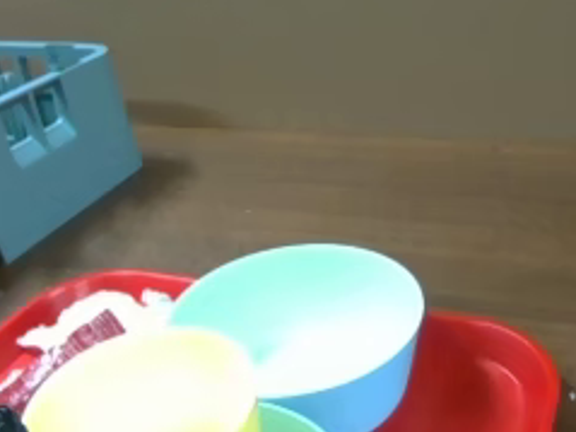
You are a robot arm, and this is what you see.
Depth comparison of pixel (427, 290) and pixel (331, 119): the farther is pixel (331, 119).
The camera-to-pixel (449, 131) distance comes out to 0.636 m.
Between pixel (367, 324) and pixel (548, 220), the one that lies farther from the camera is pixel (548, 220).
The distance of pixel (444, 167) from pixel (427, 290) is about 0.162 m.
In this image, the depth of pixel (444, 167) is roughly 0.585 m.
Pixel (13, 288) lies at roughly 0.522 m from the camera.
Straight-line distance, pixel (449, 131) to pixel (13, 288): 0.343 m.
